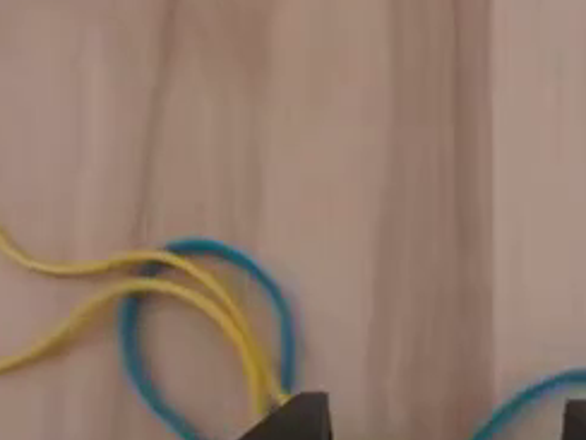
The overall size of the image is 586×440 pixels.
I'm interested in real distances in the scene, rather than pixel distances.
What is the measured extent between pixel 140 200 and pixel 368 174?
50mm

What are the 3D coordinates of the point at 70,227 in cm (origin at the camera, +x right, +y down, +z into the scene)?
(-4.7, 0.2, 17.4)

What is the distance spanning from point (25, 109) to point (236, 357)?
0.080 m

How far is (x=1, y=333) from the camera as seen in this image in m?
0.171

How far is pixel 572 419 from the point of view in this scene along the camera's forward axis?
9.7 centimetres

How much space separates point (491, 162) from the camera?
0.480 feet

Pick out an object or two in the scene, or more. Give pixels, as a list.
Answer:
- blue rubber band (193, 325)

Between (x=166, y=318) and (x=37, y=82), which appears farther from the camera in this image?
(x=37, y=82)

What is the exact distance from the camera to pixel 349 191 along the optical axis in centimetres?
15.4

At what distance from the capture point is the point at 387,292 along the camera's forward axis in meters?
0.145

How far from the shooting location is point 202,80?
0.572 feet

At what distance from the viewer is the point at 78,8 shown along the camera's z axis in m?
0.193

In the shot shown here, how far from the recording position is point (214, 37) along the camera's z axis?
0.581 feet

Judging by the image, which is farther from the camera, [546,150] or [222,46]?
[222,46]

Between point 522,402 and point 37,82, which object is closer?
point 522,402

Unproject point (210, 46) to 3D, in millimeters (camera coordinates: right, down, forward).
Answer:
(-17, -37, 177)

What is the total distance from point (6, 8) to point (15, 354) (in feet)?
0.281
